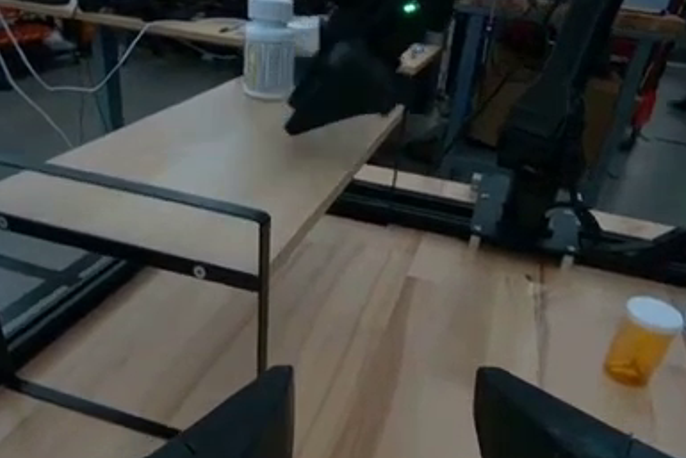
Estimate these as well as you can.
Where along the depth axis is the orange medicine bottle, counting from the camera? It's roughly 459 millimeters from the lens.
Relative to my fingertips, how far to the side is the orange medicine bottle? Something like 234 millimeters right.
